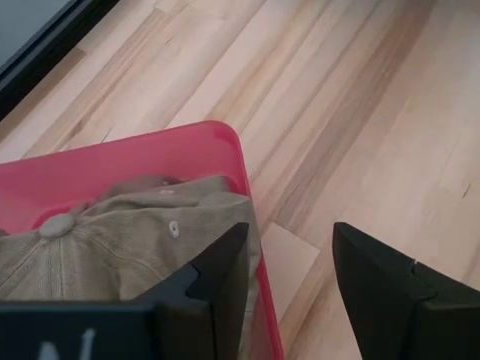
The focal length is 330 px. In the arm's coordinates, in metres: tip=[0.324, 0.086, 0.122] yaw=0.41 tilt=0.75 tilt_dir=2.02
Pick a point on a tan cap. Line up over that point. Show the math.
Tan cap: pixel (112, 240)
Where the gripper would land: (285, 282)
Offset right in the picture ≈ -0.092 m
Offset up in the picture ≈ 0.014 m
Picture right, in the arm's axes = (cos(yaw), sin(yaw)) = (cos(0.41), sin(0.41)) = (0.917, 0.399)
Picture up, in the arm's axes = (-sin(yaw), cos(yaw)) = (-0.399, 0.917)
Move = offset right × picture right + offset up × picture up = -0.092 × (0.917, 0.399) + 0.014 × (-0.399, 0.917) = (-0.090, -0.024) m
Goal = tip + move = (0.324, 0.086) + (-0.090, -0.024) = (0.234, 0.062) m
Distance to move = √((-0.090)² + (-0.024)²) = 0.093 m
Lined up before the move (within 0.02 m)? 0.093 ≥ 0.02, so no
